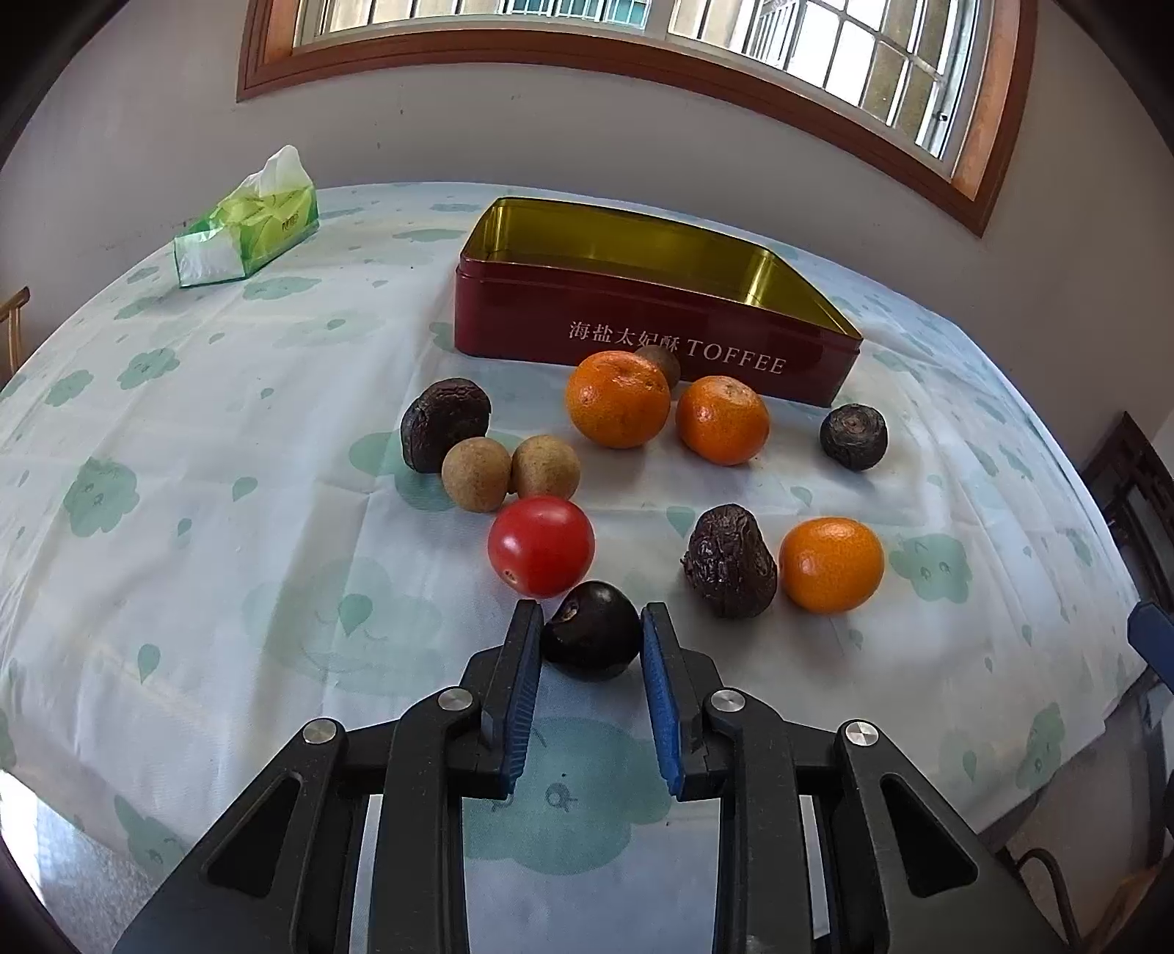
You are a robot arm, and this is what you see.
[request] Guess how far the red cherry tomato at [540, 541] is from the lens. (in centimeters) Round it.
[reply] It's 12 centimeters away.
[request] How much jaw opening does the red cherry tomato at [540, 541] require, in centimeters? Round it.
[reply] Looks like 3 centimeters.
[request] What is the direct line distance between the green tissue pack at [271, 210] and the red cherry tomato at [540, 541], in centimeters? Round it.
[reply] approx 40 centimeters
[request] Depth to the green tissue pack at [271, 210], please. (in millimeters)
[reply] That's 263 millimeters.
